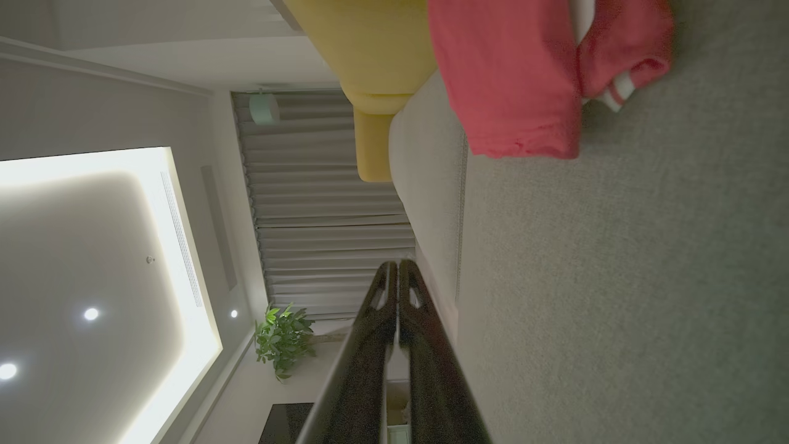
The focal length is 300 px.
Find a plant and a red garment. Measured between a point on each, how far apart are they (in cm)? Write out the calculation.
Plant: at (283, 333), depth ≈ 334.4 cm
Red garment: at (519, 74), depth ≈ 15.6 cm
Difference in the image plane ≈ 166.4 cm
Depth difference = 334.4 - 15.6 = 318.8 cm
Distance = sqrt(difference in the image plane^2 + depth difference^2) = sqrt(166.4^2 + 318.8^2) = 359.6 cm
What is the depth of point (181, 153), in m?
2.845
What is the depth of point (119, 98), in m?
2.126
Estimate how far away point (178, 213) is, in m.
2.797
